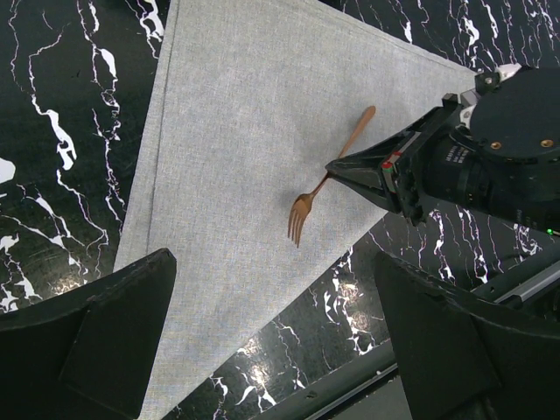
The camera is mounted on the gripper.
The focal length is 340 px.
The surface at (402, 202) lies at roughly 29.4 cm from the camera.
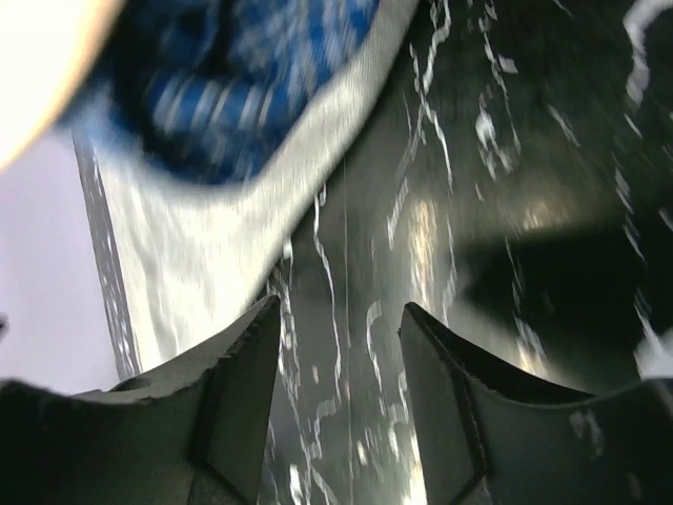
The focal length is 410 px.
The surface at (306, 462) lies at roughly 25.9 cm from the camera.
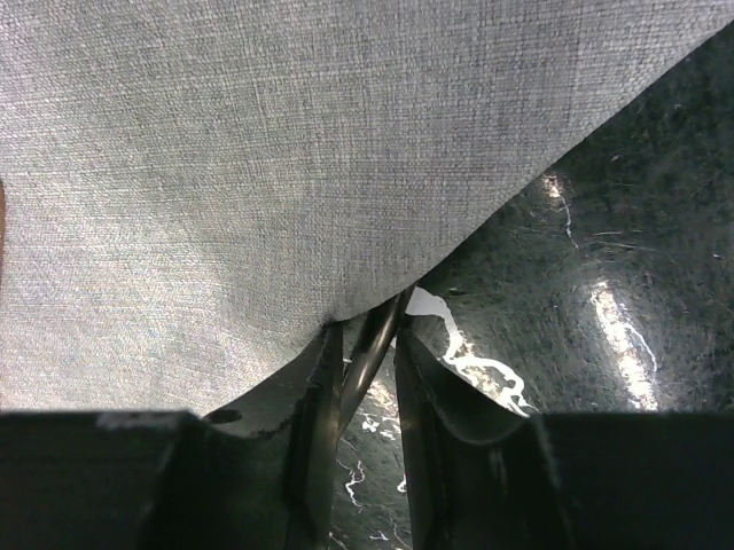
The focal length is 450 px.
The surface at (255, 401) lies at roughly 8.6 cm from the camera.
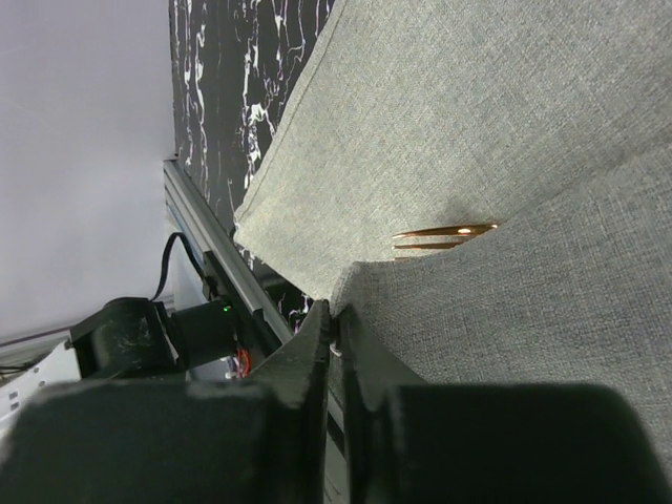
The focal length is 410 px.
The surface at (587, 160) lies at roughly 12.7 cm from the camera.
